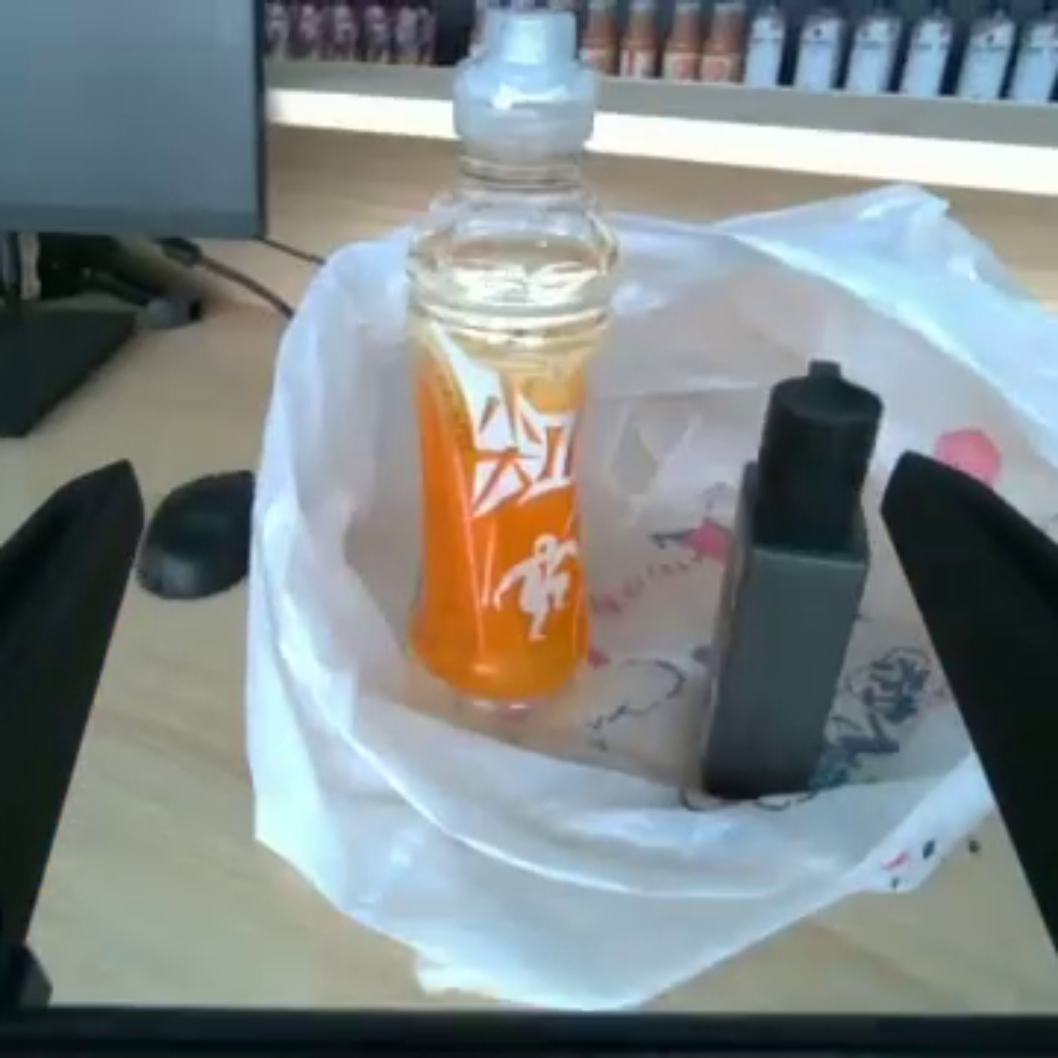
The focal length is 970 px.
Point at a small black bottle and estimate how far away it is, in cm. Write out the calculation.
Pixel: (800, 548)
Edge pixels: (726, 571), (859, 595)
Size in pixels = sqrt((859 - 726)^2 + (595 - 571)^2) = 135 px
Physical size: about 3.7 cm
Distance from the camera = focal length * physical size / size in pixels = 970 * 3.7 / 135 = 26.6 cm
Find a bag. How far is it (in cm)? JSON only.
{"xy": [506, 839], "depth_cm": 28.9}
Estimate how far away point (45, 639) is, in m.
0.091
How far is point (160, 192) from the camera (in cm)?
53.6
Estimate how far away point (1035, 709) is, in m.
0.094
